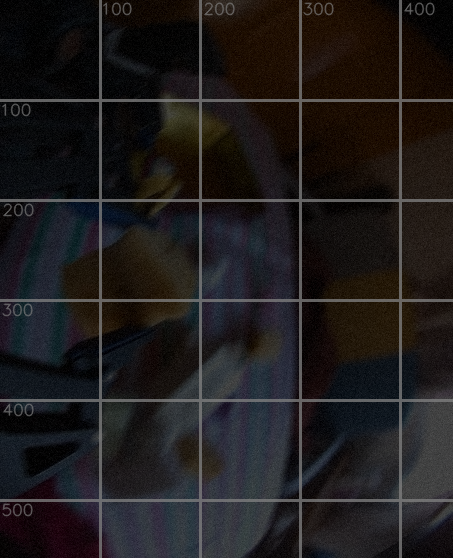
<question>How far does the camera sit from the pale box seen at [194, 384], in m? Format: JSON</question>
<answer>{"estimate_m": 0.192}</answer>
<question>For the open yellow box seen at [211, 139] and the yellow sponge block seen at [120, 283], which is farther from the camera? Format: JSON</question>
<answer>{"estimate": "open yellow box"}</answer>
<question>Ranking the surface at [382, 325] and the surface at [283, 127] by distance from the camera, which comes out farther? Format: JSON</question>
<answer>{"estimate": "surface at [283, 127]"}</answer>
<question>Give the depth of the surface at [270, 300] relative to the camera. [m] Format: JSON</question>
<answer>{"estimate_m": 0.431}</answer>
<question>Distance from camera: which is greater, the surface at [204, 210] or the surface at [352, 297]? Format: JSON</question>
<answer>{"estimate": "surface at [352, 297]"}</answer>
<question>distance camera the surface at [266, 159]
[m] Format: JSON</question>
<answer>{"estimate_m": 0.660}</answer>
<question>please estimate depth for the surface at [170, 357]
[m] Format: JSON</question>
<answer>{"estimate_m": 0.261}</answer>
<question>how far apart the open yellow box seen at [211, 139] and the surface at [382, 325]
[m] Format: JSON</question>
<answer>{"estimate_m": 0.958}</answer>
